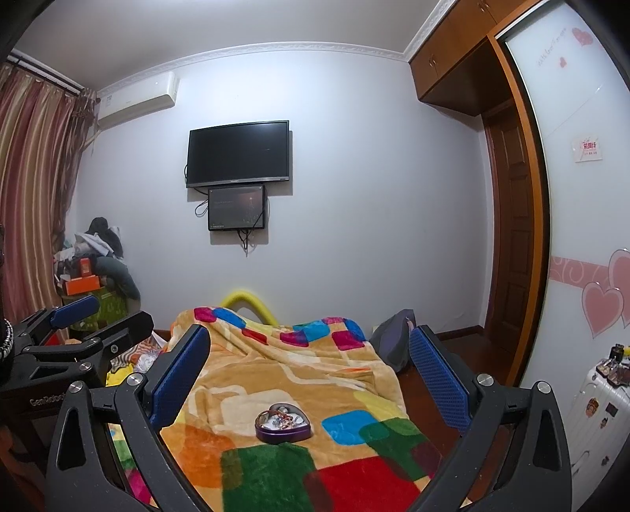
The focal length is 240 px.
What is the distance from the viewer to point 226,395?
1.574 ft

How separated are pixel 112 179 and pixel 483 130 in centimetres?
321.6

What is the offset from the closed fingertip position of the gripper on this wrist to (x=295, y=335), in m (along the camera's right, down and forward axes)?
(-0.051, 0.273, 0.840)

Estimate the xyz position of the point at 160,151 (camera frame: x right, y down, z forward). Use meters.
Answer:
(-1.123, -0.836, 1.480)

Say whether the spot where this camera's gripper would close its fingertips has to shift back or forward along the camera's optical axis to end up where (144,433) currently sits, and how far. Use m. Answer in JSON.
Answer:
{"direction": "back", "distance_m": 0.084}

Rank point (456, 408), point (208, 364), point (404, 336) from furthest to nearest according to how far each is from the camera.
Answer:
point (404, 336), point (208, 364), point (456, 408)

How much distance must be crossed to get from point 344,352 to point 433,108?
1.971 m

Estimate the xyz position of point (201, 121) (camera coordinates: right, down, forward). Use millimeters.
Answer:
(-790, -1035, 1471)

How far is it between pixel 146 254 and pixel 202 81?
144.1 cm

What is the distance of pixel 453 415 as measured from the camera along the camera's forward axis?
0.228 feet

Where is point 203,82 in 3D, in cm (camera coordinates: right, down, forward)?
(-82.5, -140.9, 142.1)

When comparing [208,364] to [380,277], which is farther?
[380,277]

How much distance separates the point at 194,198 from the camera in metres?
1.547

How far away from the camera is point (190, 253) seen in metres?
1.593

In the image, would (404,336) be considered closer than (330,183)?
Yes

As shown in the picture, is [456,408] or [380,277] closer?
[456,408]

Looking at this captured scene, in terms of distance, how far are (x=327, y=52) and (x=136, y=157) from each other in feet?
5.766

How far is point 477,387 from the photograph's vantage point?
0.066 metres

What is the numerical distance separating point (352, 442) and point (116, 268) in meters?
1.832

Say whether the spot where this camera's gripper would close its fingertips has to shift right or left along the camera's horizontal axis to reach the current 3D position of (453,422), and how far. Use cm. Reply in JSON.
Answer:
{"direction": "right", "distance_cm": 5.8}

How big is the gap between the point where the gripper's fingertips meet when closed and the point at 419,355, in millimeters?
61

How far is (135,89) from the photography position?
124.5cm

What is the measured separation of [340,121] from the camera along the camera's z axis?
4.997ft

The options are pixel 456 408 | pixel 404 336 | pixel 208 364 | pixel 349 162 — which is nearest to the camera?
pixel 456 408

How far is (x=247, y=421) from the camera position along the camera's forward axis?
0.402m

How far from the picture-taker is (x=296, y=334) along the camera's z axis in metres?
0.977

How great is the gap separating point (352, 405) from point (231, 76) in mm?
2113
